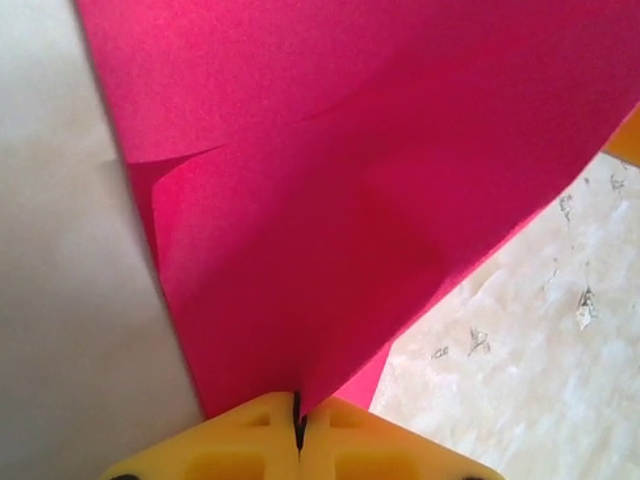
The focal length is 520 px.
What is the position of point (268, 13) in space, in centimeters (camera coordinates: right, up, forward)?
(-0.9, 3.7, 8.4)

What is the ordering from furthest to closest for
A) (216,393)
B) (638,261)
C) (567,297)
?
(638,261) → (567,297) → (216,393)

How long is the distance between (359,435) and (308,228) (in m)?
0.04

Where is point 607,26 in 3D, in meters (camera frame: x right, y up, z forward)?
(0.043, 0.031, 0.077)

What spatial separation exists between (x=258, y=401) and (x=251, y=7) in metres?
0.07

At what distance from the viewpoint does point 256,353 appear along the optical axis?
9.1 cm

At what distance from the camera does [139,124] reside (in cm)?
7.6

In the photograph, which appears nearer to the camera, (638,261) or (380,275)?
(380,275)

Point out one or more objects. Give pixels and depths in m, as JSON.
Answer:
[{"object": "paper", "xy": [384, 149], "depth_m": 0.097}]

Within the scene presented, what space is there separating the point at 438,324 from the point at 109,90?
9.2 cm

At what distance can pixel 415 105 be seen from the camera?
0.321 feet

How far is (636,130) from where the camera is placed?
0.255 feet

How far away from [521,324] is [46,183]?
133 mm

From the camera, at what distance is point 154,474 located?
0.06m

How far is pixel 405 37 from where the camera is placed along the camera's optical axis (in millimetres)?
98

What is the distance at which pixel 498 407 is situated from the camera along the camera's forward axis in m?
0.15

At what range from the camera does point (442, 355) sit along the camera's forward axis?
131mm

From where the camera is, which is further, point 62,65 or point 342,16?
point 342,16
